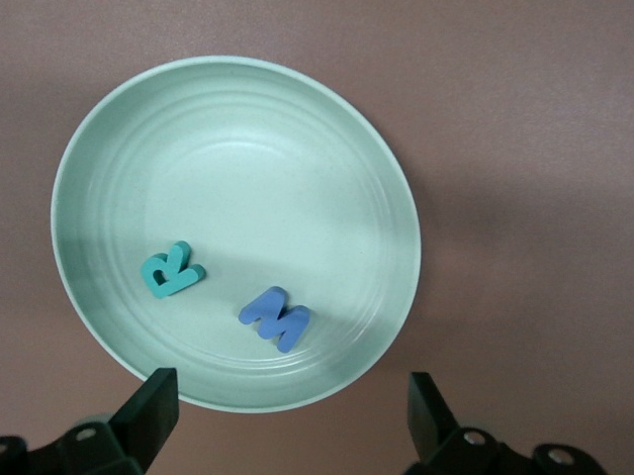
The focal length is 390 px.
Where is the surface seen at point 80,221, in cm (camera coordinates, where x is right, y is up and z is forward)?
(-13.4, 0.9, 22.0)

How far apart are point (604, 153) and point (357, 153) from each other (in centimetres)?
13.3

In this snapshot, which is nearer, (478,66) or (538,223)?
(478,66)

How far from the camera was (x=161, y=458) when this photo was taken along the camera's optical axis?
290 mm

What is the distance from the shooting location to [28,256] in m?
0.25

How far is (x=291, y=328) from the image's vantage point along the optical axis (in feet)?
0.77

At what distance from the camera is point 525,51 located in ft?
0.65

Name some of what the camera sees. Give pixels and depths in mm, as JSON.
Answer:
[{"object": "blue letter", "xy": [277, 318], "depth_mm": 237}, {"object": "mint plate", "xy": [235, 158], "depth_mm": 217}]

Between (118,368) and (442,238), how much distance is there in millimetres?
232

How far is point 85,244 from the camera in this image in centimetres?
22.6

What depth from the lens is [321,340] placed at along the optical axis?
24.2 centimetres

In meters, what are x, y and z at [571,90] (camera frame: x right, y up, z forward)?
(0.131, 0.076, 0.201)

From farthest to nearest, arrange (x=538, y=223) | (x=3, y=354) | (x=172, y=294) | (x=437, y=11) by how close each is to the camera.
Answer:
(x=3, y=354)
(x=172, y=294)
(x=538, y=223)
(x=437, y=11)

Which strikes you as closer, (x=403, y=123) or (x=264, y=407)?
(x=403, y=123)

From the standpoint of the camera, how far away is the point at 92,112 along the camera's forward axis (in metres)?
0.19

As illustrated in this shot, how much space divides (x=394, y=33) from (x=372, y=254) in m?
0.12

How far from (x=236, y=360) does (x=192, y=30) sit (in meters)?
0.19

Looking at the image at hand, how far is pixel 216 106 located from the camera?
20.7 cm
